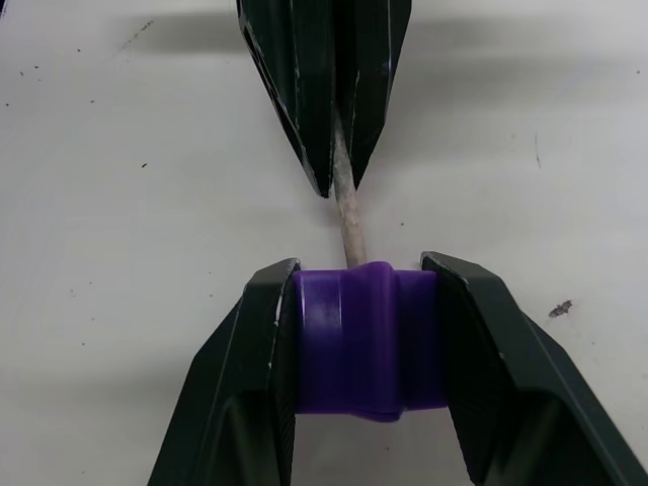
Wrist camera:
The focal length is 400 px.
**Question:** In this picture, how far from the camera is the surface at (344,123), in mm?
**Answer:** 92

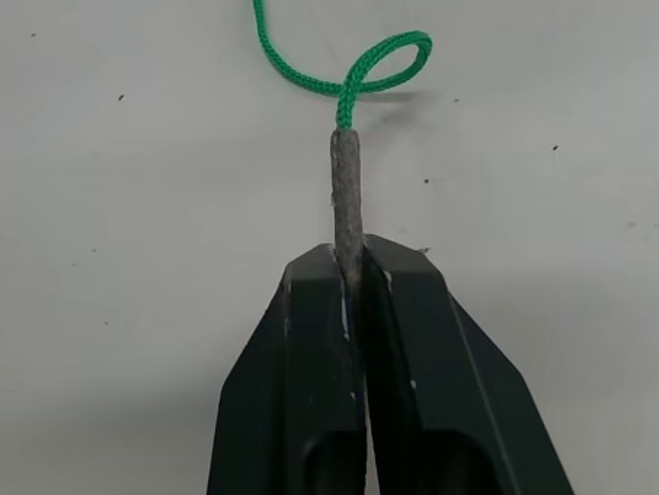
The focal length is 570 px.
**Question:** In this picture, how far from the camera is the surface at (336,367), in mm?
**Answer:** 65

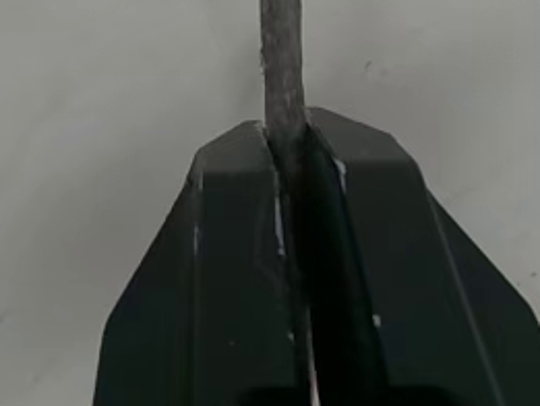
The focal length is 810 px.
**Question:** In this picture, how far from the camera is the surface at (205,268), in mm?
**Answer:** 67

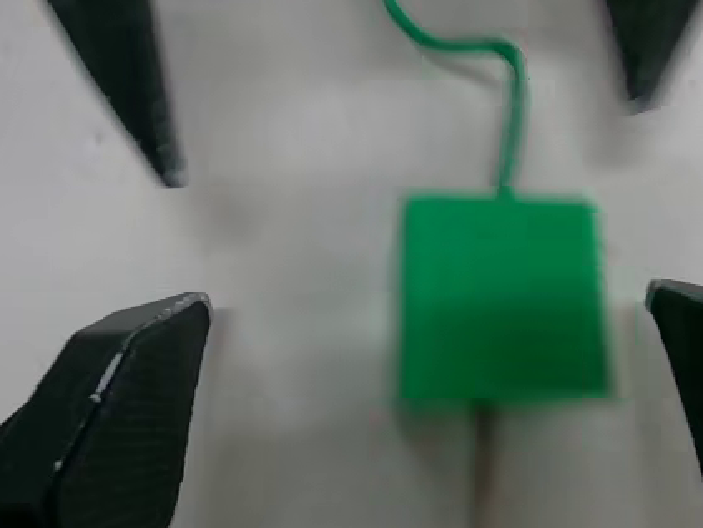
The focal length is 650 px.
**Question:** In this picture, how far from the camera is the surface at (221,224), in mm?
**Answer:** 115

